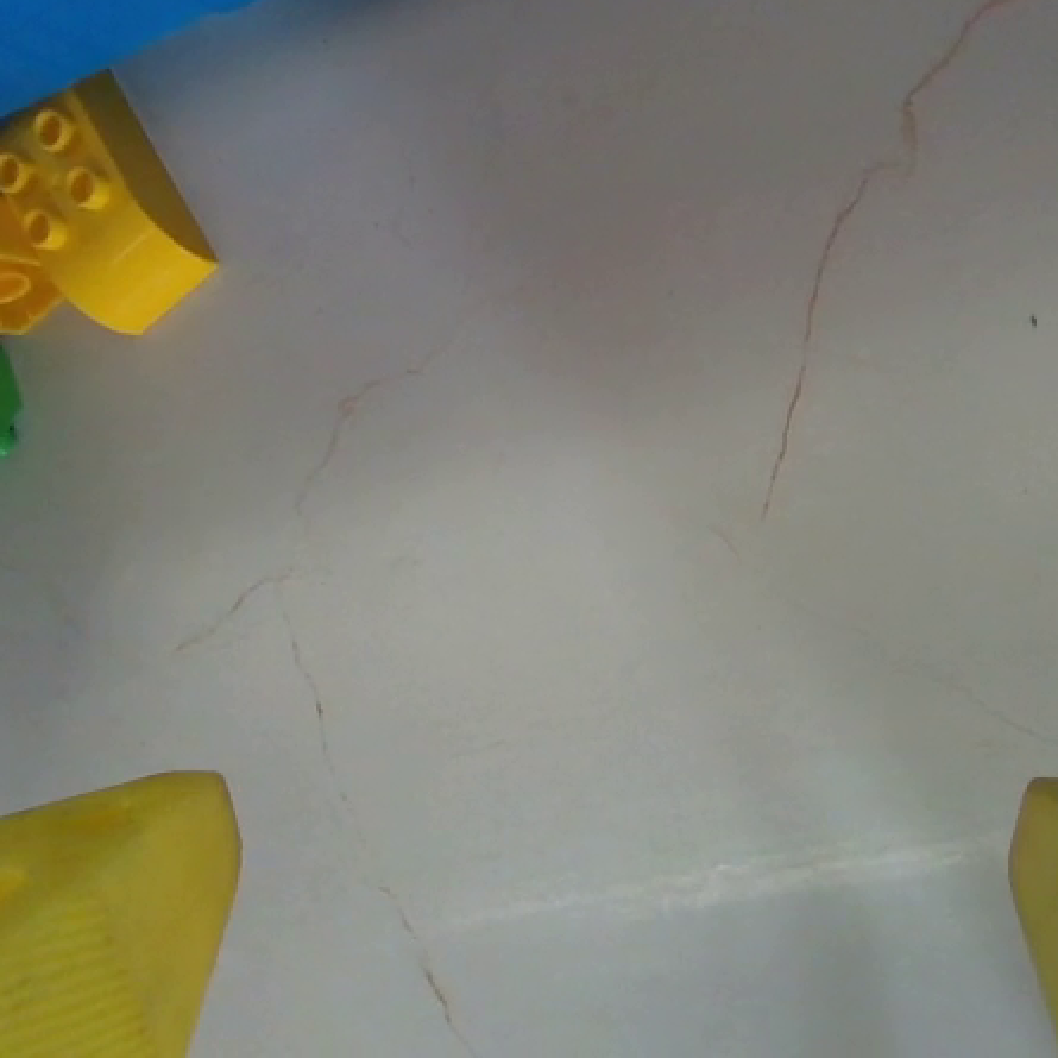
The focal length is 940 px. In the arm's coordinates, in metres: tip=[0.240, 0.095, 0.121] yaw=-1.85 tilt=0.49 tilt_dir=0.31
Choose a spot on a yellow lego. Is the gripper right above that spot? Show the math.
Yellow lego: pixel (77, 167)
Where the gripper would land: (771, 616)
Gap right in the image ≈ -0.161 m
Gap up in the image ≈ 0.101 m
Image right, in the arm's axes = (cos(yaw), sin(yaw)) = (cos(-1.85), sin(-1.85)) = (-0.276, -0.961)
Image up, in the arm's axes = (-sin(yaw), cos(yaw)) = (0.961, -0.276)
Move = gap right × image right + gap up × image up = -0.161 × (-0.276, -0.961) + 0.101 × (0.961, -0.276) = (0.141, 0.127) m
New position = tip + move = (0.240, 0.095) + (0.141, 0.127) = (0.381, 0.222) m
Distance to move = √(0.141² + 0.127²) = 0.190 m
Lined up (within 0.02 m)? 0.190 ≥ 0.02, so no
